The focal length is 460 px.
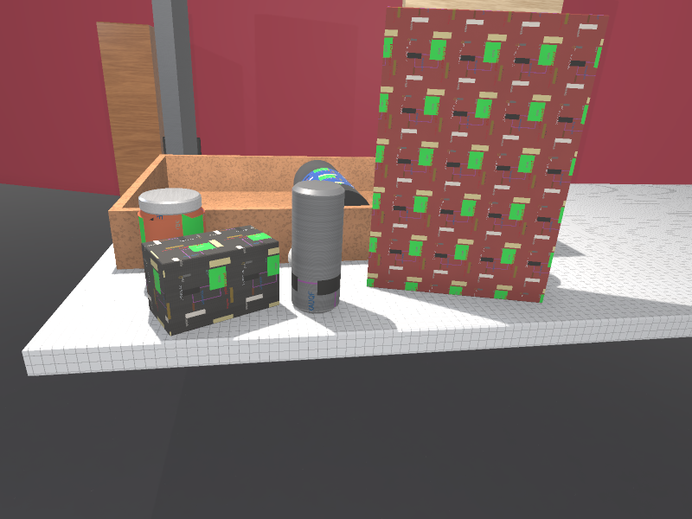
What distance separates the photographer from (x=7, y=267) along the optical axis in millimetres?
2323

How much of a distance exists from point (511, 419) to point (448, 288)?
3.610ft

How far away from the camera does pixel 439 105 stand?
0.473 meters

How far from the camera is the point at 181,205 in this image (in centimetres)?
49.1

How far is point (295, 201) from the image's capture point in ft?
1.482

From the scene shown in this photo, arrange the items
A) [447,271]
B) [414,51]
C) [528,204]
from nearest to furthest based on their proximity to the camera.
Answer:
[414,51] → [528,204] → [447,271]

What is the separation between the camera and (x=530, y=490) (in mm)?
1206

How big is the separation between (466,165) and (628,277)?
0.317m

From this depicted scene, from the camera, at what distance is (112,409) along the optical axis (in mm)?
1410

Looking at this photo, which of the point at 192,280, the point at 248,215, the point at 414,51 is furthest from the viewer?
the point at 248,215

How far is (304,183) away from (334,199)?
0.040 meters

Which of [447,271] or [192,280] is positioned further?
[447,271]

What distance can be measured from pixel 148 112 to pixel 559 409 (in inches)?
93.19

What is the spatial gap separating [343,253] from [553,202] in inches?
10.54

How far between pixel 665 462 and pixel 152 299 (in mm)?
1507

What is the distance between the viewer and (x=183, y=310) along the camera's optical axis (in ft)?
1.425

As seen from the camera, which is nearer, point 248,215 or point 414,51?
point 414,51

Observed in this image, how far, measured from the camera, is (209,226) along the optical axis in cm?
57.5

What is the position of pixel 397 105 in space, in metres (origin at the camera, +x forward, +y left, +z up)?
(0.478, -0.054, 0.160)

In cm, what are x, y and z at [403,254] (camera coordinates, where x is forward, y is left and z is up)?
(53.7, -6.7, 0.6)

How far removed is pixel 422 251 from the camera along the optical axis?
20.98 inches

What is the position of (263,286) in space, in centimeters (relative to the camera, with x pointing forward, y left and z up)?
(48.2, 8.7, -2.9)
